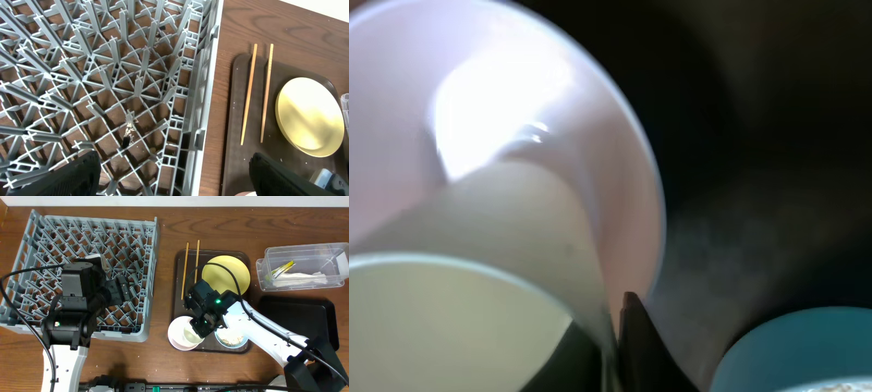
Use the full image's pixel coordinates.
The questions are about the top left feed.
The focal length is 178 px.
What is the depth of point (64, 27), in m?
0.34
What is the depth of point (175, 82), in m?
0.36
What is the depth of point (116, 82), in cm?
32.9
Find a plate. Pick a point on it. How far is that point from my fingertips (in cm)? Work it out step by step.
Where the fingertips would meet: pixel (174, 160), depth: about 9.5 cm
Plate: pixel (308, 111), depth: about 42.9 cm
Forward = object depth - fingertip depth = 42.9 - 9.5 = 33.4 cm
Right of the fingertips: about 32.5 cm
Down from the fingertips: about -0.2 cm
Distance = sqrt(forward^2 + right^2 + down^2) = sqrt(33.4^2 + 32.5^2 + (-0.2)^2) = 46.6 cm
